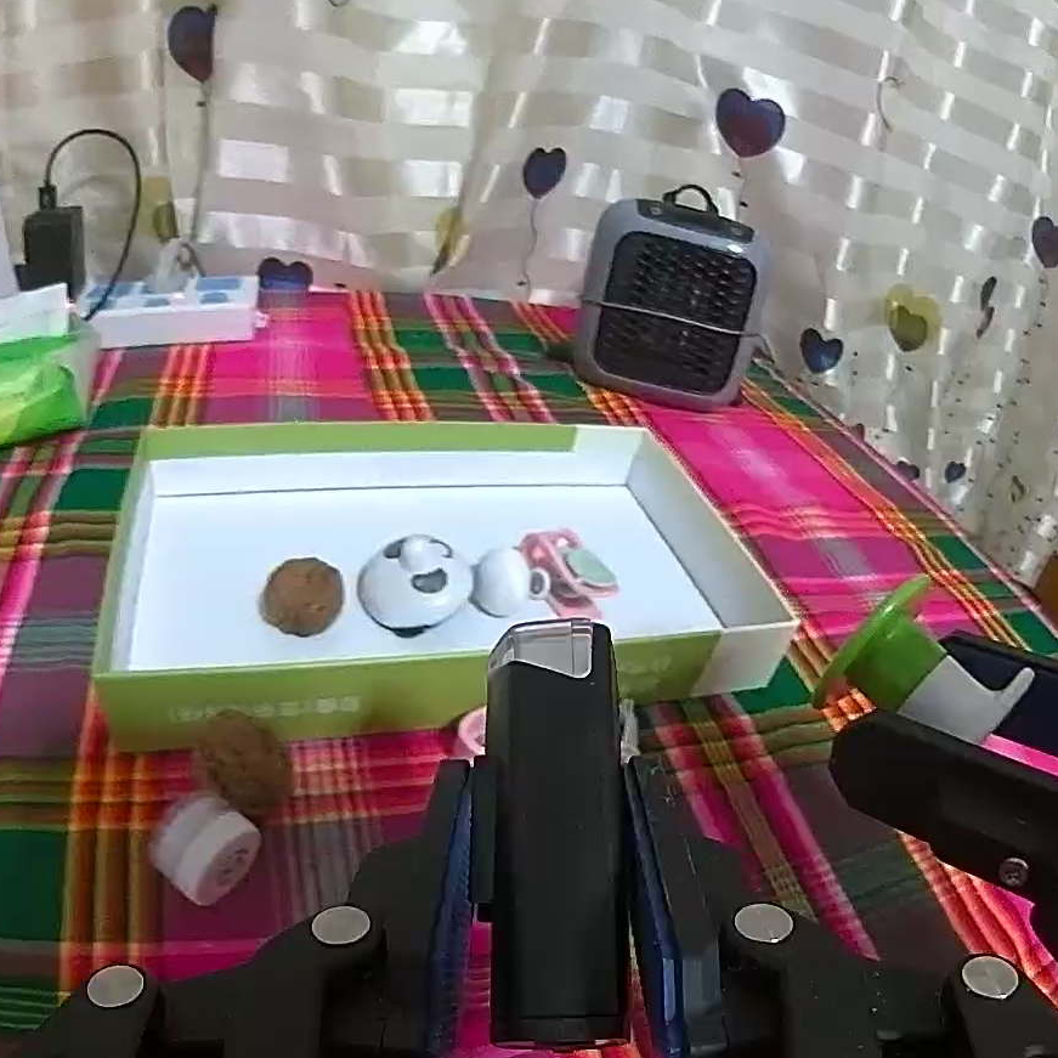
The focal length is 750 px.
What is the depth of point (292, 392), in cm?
40.9
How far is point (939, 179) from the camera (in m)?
0.592
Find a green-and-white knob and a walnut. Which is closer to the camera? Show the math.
Green-and-white knob: at (894, 658), depth ≈ 12.2 cm
Walnut: at (301, 598), depth ≈ 24.8 cm
Compare the depths: 12.2 < 24.8
Answer: green-and-white knob
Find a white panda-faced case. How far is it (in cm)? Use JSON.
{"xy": [414, 586], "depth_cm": 26.6}
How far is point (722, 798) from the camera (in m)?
0.243
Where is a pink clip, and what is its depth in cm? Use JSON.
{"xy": [566, 573], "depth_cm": 29.0}
